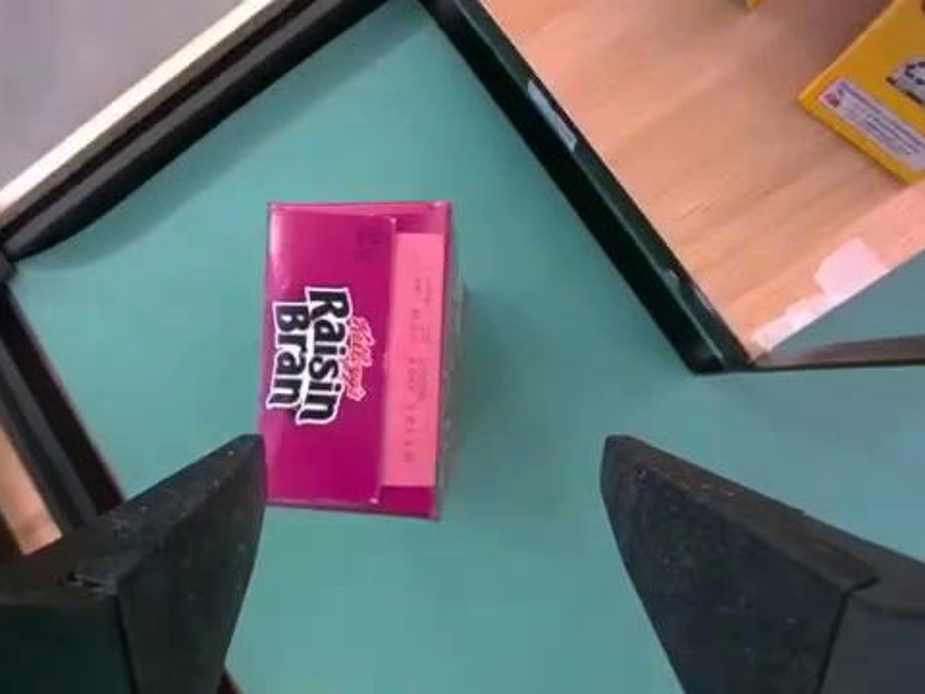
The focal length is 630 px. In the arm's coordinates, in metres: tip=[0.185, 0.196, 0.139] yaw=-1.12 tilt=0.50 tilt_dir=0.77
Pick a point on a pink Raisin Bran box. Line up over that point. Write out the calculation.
Pink Raisin Bran box: pixel (357, 361)
Spot straight below the gripper: (445, 456)
Error right in the image ≈ -0.019 m
Error up in the image ≈ 0.020 m
Image right, in the arm's axes = (cos(yaw), sin(yaw)) = (cos(-1.12), sin(-1.12)) = (0.436, -0.900)
Image up, in the arm's axes = (-sin(yaw), cos(yaw)) = (0.900, 0.436)
Move = error right * image right + error up * image up = -0.019 * (0.436, -0.900) + 0.020 * (0.900, 0.436) = (0.010, 0.026) m
Target = tip + move = (0.185, 0.196) + (0.010, 0.026) = (0.195, 0.222) m
Length of the move = sqrt(0.010^2 + 0.026^2) = 0.028 m
Lined up to begin with (within 0.02 m)? 0.028 >= 0.02, so no
